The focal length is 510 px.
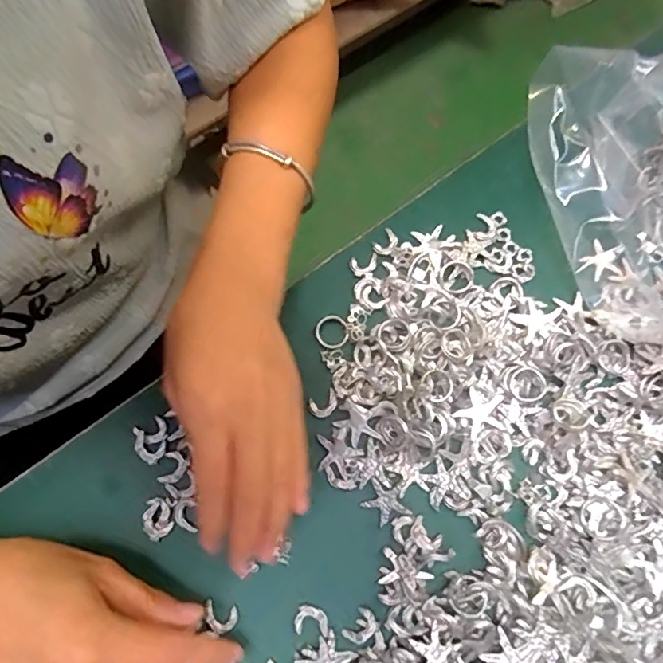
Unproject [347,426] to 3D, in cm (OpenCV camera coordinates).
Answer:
(0.9, 5.6, 30.1)

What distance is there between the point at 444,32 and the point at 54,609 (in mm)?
1355

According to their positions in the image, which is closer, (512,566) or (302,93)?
(512,566)

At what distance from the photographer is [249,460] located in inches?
9.31

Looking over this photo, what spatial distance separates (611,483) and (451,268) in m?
0.156

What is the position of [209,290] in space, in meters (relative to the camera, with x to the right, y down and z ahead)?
(-0.062, -0.021, 0.260)

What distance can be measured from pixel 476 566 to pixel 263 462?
0.143 metres

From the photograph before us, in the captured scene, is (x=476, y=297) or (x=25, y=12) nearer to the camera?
(x=25, y=12)

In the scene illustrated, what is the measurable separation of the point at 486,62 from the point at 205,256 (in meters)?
1.162

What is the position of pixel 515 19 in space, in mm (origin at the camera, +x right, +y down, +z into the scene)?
(441, -746, 1218)

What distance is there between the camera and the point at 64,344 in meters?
0.335

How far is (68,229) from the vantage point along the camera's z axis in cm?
23.5

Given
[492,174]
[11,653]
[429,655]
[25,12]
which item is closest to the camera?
[25,12]

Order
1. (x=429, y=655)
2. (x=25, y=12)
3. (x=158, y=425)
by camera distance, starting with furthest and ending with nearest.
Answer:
1. (x=158, y=425)
2. (x=429, y=655)
3. (x=25, y=12)

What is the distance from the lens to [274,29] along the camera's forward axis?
0.299 metres

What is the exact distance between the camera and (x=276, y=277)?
11.11 inches

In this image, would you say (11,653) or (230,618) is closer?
(11,653)

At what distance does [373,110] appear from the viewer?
4.152 ft

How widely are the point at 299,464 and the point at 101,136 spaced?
0.184 metres

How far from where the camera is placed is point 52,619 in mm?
216

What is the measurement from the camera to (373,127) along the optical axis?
1271 millimetres

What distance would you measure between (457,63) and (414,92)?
11.6 centimetres

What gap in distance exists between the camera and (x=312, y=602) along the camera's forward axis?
28.2 cm
